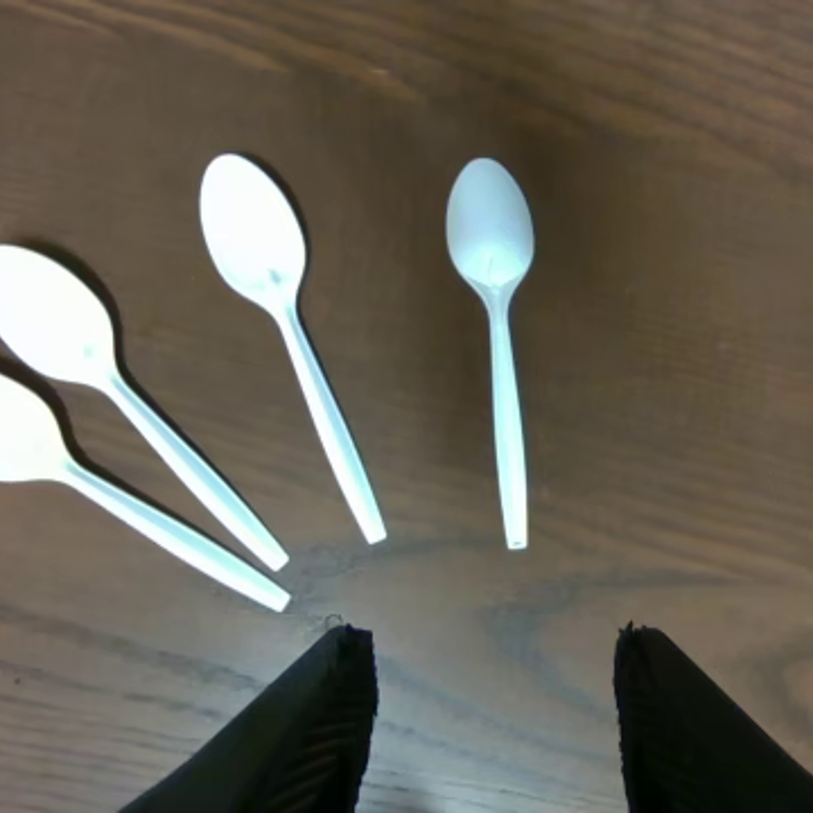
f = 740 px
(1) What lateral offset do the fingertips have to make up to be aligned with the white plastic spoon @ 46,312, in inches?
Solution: For the white plastic spoon @ 46,312: 7.0 inches to the left.
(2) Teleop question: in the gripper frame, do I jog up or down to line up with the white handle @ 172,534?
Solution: For pointing at the white handle @ 172,534, the required vertical shift in the gripper's frame is down.
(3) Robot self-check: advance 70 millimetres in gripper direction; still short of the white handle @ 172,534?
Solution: Yes
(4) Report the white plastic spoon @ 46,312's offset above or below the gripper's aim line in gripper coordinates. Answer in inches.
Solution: The gripper's vertical error to the white plastic spoon @ 46,312, expressed in its own frame, is 0.9 inches down.
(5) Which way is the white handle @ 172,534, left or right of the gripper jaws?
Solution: Confirmed: left.
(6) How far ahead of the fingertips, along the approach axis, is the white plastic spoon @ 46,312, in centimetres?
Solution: 20.9 centimetres along the approach axis.
